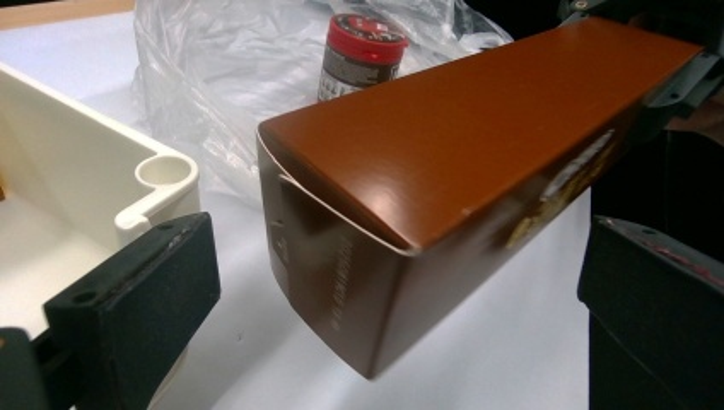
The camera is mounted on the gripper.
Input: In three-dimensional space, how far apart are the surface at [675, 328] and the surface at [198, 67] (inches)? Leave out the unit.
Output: 13.2
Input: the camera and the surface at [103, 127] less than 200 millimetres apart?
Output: Yes.
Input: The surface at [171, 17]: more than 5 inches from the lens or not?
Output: Yes.
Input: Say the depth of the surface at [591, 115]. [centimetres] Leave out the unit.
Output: 11.3
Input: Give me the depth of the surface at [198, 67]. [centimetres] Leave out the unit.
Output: 30.4
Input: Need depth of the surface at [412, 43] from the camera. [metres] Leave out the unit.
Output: 0.352
